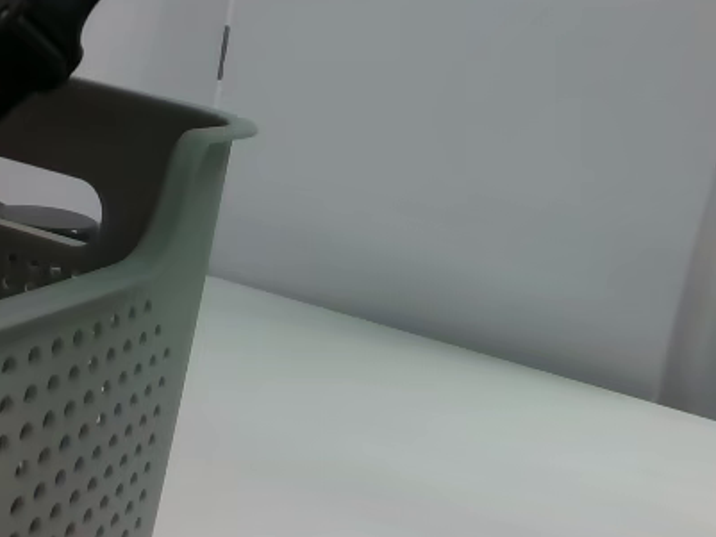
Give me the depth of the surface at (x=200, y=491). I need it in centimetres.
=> 53.3 centimetres
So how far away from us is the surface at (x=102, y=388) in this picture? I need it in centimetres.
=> 30.9 centimetres
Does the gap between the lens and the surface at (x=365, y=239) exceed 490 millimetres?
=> yes
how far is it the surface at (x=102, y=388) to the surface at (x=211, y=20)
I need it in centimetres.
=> 60.6 centimetres
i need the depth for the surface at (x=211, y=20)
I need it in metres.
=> 0.866 metres
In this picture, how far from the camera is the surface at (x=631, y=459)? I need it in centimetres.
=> 69.0 centimetres
